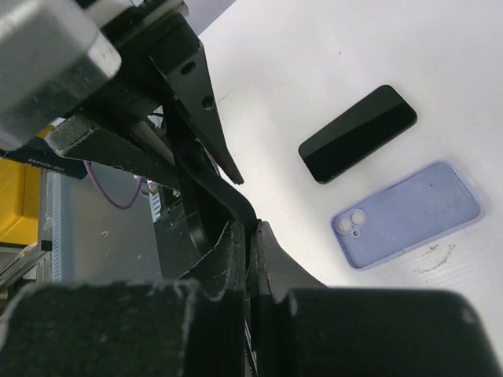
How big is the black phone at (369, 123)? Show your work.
Real span ≈ 14.5 cm
Opposite edges: (307, 166), (404, 100)
Apparent span = sqrt((404 - 307)^2 + (166 - 100)^2) = 117 px
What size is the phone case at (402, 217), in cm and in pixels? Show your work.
Real span ≈ 14.7 cm
Opposite edges: (342, 248), (466, 186)
Apparent span = sqrt((466 - 342)^2 + (248 - 186)^2) = 139 px
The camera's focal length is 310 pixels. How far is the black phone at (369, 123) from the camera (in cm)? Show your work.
Depth = focal length * real span / apparent span = 310 * 14.5 / 117 = 38.4 cm
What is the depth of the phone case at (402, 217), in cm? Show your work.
Depth = focal length * real span / apparent span = 310 * 14.7 / 139 = 32.8 cm
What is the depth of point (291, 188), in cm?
43.6
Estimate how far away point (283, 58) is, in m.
0.510
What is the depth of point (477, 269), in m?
0.297
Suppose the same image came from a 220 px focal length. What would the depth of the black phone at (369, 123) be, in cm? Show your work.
Depth = focal length * real span / apparent span = 220 * 14.5 / 117 = 27.3 cm
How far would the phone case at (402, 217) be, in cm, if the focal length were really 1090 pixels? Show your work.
Depth = focal length * real span / apparent span = 1090 * 14.7 / 139 = 115.3 cm
